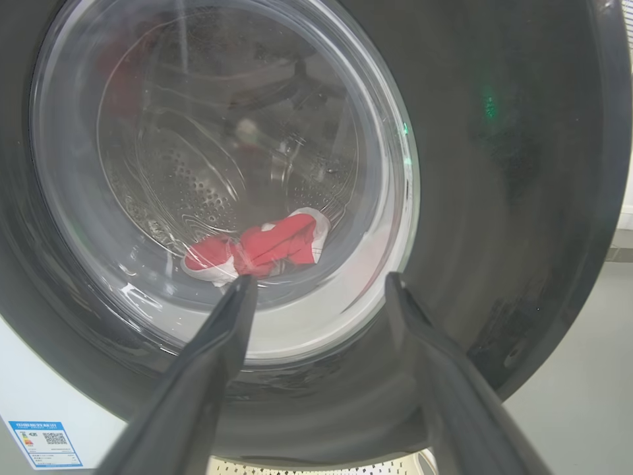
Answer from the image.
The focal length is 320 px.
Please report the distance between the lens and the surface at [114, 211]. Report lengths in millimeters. 342
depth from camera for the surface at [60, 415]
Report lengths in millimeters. 389
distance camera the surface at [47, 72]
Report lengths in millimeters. 250
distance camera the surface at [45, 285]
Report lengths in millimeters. 293
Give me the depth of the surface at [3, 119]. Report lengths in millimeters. 248
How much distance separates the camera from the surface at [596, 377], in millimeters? 744
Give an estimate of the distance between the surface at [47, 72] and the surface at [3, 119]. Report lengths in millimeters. 51
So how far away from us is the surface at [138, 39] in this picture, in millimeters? 267
